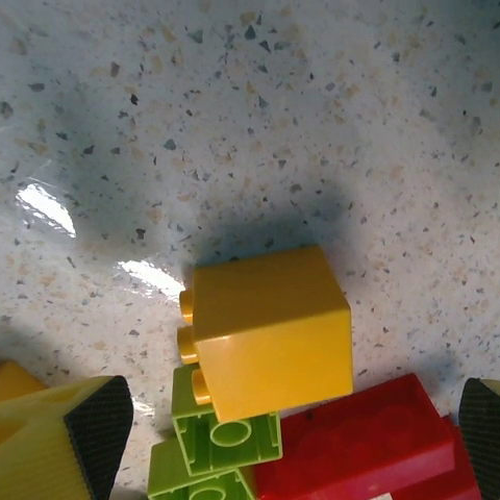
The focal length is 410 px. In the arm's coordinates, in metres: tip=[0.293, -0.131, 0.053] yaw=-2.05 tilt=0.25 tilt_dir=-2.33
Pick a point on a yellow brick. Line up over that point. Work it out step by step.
Yellow brick: at (269, 328)
Where the gripper would land: (285, 364)
Offset right in the image ≈ -0.003 m
Offset up in the image ≈ 0.012 m
Image right, in the arm's axes = (cos(yaw), sin(yaw)) = (cos(-2.05), sin(-2.05)) = (-0.461, -0.887)
Image up, in the arm's axes = (-sin(yaw), cos(yaw)) = (0.887, -0.461)
Move = offset right * image right + offset up * image up = -0.003 * (-0.461, -0.887) + 0.012 * (0.887, -0.461) = (0.012, -0.003) m
Target = tip + move = (0.293, -0.131) + (0.012, -0.003) = (0.305, -0.134) m
Length of the move = sqrt(0.012^2 + (-0.003)^2) = 0.012 m
Lined up to begin with (within 0.02 m)? 0.012 < 0.02, so yes
